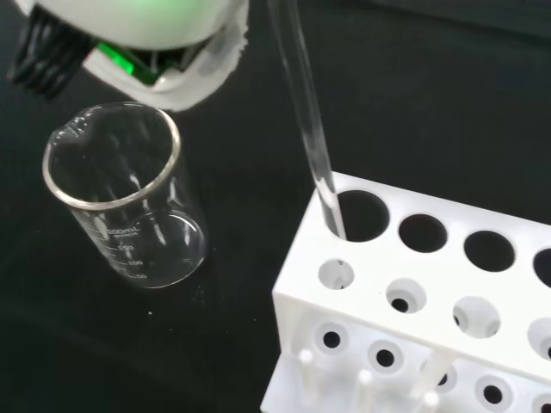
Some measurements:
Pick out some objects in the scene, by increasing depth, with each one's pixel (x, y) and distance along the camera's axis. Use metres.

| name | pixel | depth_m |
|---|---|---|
| white test tube rack | [380, 324] | 0.212 |
| clear glass beaker | [119, 169] | 0.303 |

